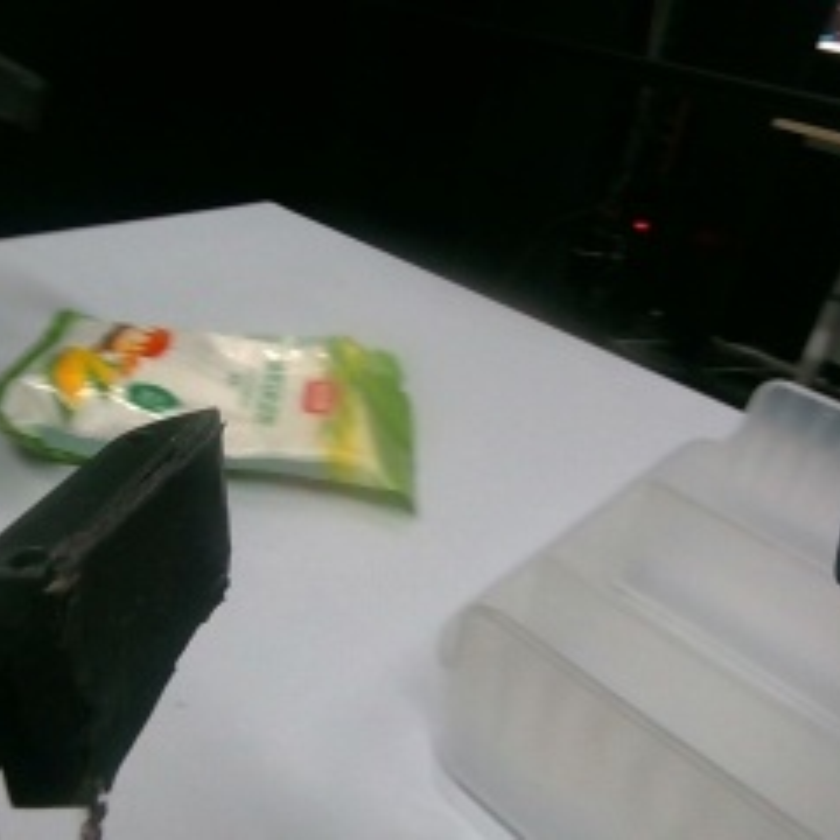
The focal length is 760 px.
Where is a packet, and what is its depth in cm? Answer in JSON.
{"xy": [306, 393], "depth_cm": 42.8}
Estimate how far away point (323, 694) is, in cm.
28.2
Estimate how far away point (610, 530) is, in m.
0.327
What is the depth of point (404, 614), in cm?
32.3
